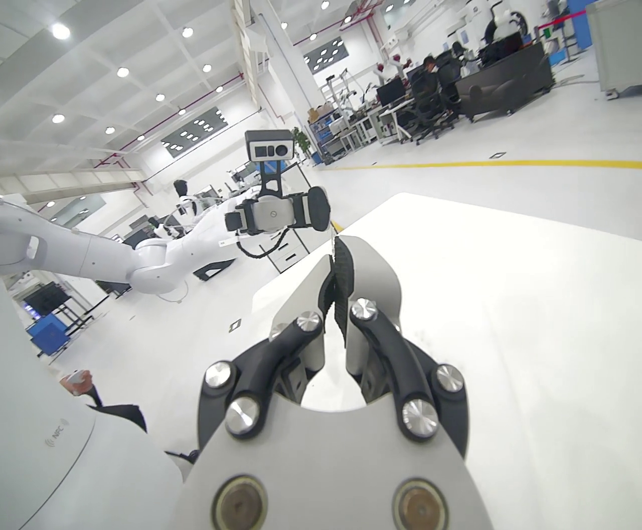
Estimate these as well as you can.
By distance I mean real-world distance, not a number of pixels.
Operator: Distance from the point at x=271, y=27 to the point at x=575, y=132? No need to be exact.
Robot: 18 feet.
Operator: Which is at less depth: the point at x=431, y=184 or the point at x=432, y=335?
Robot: The point at x=432, y=335.
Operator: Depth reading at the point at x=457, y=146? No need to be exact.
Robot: 11 feet.
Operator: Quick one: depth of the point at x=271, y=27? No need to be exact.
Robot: 15 feet.
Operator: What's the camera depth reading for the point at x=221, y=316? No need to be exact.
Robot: 9 feet.
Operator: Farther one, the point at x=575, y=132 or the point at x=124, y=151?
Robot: The point at x=124, y=151.
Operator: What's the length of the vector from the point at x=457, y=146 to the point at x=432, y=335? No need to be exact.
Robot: 12 feet.
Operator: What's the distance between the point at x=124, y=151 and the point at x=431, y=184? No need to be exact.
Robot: 26 feet.
